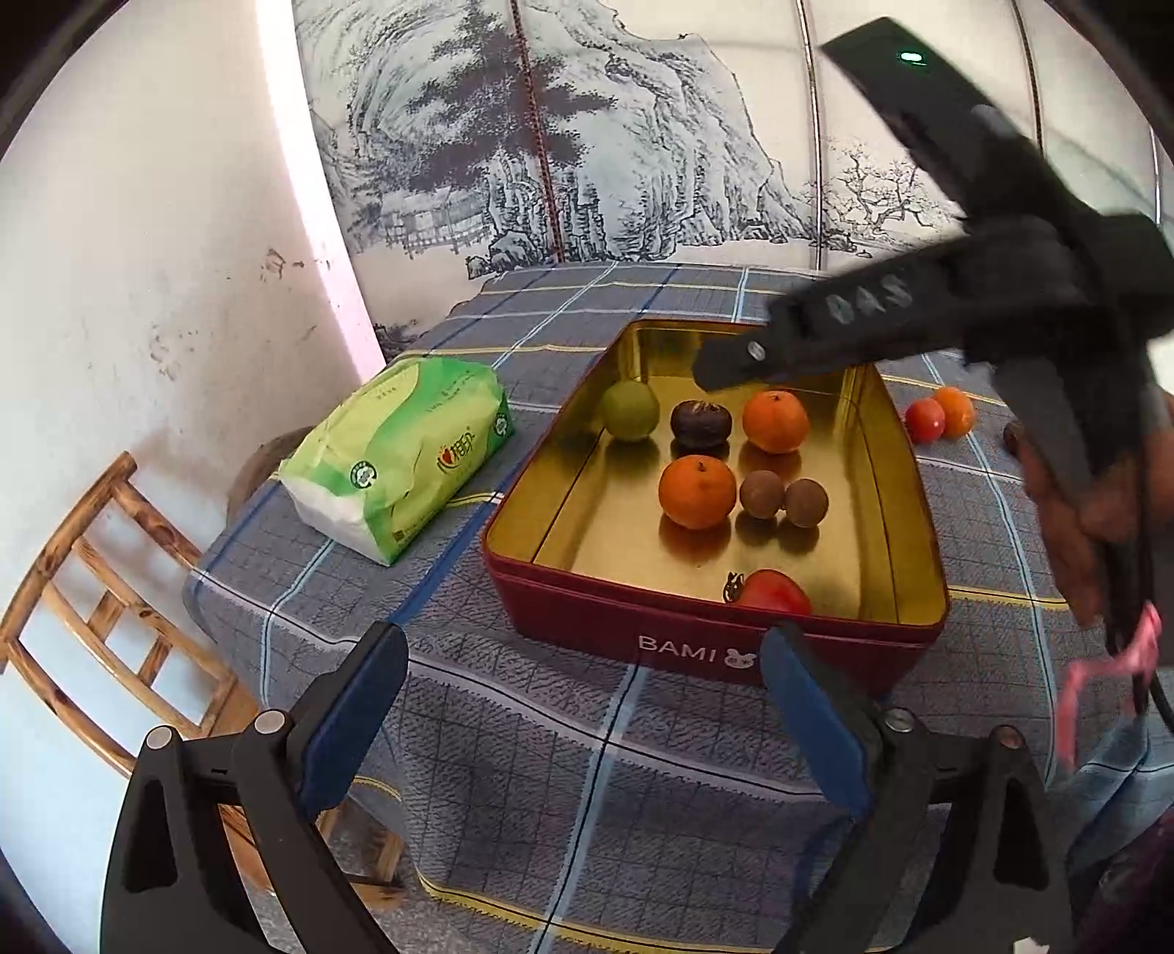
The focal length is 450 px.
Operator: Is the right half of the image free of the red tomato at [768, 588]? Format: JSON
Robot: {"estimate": "no"}
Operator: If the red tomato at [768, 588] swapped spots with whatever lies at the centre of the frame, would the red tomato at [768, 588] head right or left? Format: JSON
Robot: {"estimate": "left"}
